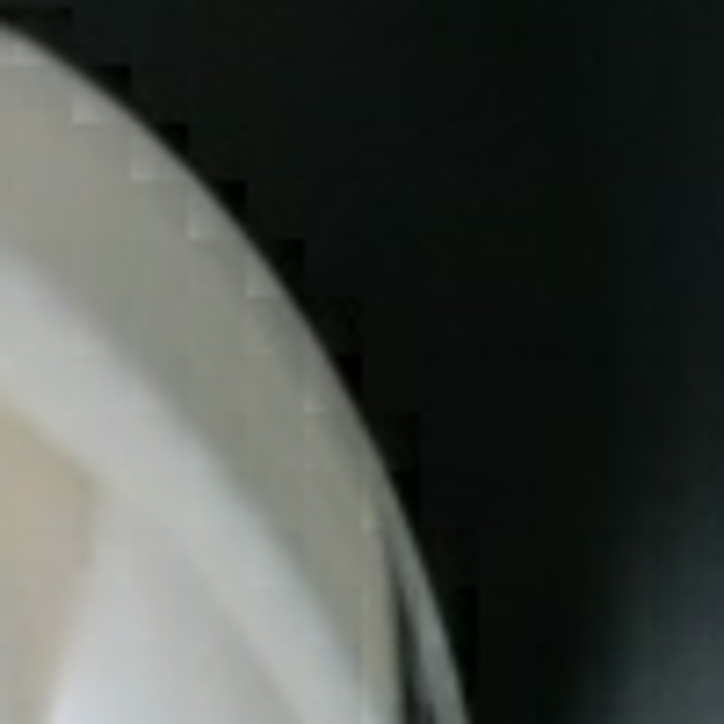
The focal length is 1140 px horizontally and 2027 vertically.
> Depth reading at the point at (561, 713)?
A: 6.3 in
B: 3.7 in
B: 3.7 in
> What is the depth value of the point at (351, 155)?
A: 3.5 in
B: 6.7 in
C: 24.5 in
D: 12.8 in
A: 3.5 in
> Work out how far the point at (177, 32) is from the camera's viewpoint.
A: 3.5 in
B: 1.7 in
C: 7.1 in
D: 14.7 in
A: 3.5 in
